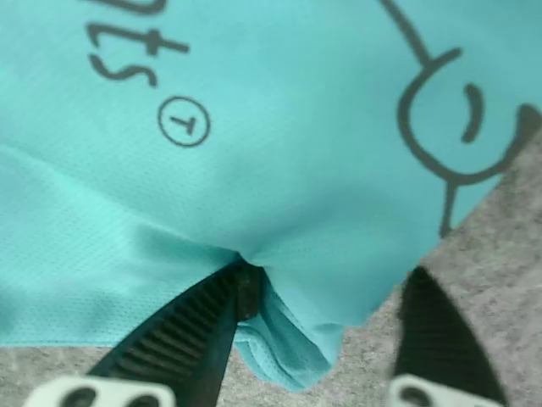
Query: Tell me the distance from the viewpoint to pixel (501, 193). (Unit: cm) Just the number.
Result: 10.6
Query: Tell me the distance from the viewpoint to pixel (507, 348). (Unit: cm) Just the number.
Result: 14.6
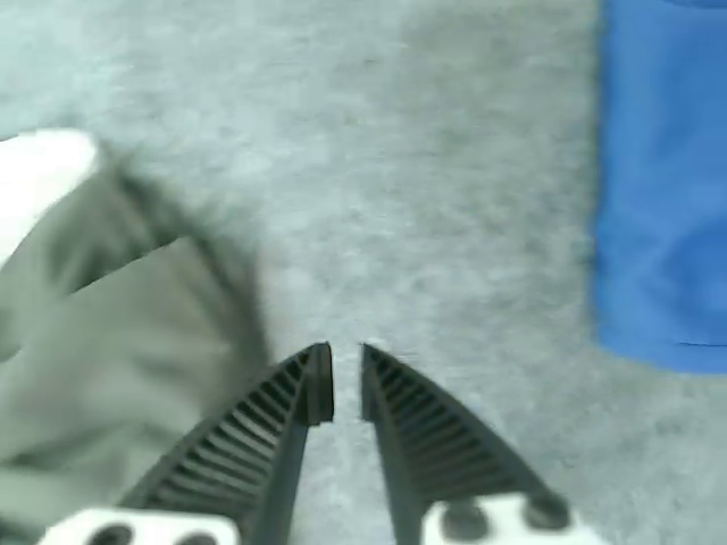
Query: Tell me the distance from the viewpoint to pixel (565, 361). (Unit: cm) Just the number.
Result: 25.1
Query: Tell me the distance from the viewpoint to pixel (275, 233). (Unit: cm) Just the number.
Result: 25.0
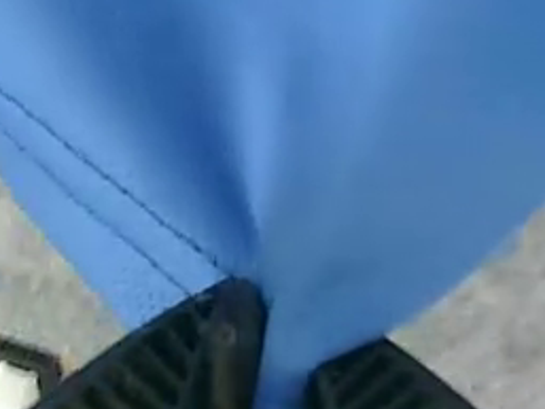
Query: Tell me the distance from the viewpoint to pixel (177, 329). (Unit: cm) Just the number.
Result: 12.5
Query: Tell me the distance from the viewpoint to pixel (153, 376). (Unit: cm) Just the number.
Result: 11.5
